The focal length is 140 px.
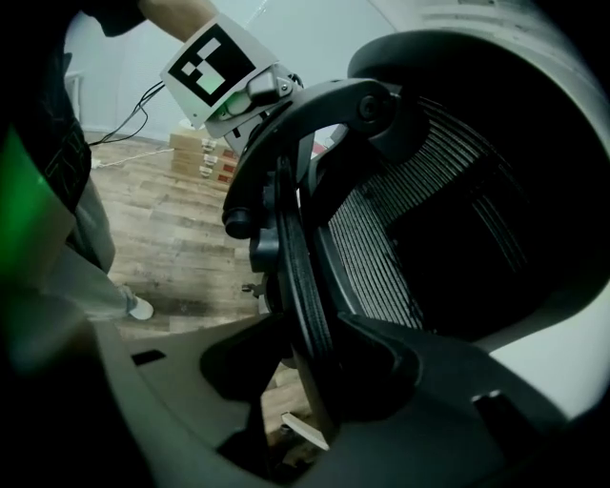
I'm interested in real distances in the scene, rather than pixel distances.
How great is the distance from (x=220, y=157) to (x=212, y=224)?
60.2 centimetres

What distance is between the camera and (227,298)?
0.83 meters

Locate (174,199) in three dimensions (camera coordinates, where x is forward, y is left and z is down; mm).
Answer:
(898, 1061, -349)

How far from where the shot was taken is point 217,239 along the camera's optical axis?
983 mm

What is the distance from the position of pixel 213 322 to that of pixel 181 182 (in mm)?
1197

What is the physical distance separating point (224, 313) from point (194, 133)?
1.46m

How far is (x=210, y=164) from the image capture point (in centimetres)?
105.8

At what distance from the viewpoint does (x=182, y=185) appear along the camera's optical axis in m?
0.99

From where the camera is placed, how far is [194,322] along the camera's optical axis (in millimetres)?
644

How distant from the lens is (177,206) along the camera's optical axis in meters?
0.89

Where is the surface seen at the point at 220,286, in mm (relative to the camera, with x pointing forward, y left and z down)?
(847, 565, 287)

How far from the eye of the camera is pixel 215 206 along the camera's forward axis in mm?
1105

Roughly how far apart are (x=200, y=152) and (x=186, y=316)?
49.80 inches

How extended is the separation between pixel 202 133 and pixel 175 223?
2.706ft

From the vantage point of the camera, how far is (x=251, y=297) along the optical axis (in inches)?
36.49

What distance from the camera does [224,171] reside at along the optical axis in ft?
3.76

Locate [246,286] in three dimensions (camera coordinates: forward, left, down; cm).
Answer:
(93.6, 41.7, 30.3)

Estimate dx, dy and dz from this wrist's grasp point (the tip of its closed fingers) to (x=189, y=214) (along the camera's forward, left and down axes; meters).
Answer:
(0.820, 0.901, -0.269)

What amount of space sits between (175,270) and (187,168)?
94.9 centimetres
